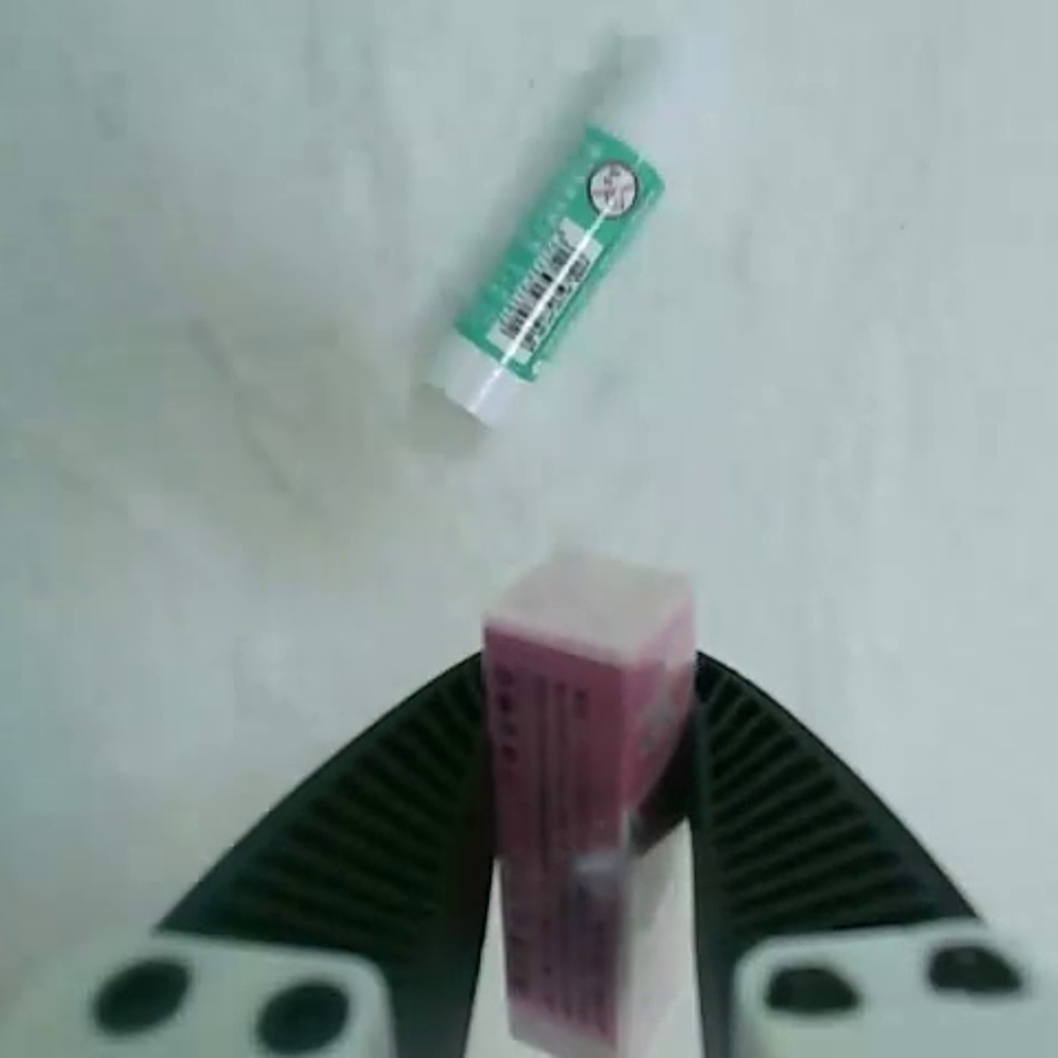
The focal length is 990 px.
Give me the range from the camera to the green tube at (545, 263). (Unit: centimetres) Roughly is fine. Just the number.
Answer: 20
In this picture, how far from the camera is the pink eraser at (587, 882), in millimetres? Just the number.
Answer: 115
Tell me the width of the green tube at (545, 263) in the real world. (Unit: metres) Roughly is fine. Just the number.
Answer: 0.02
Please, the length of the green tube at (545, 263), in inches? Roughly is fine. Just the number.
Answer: 3
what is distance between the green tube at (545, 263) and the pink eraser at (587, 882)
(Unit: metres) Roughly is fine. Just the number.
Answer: 0.13
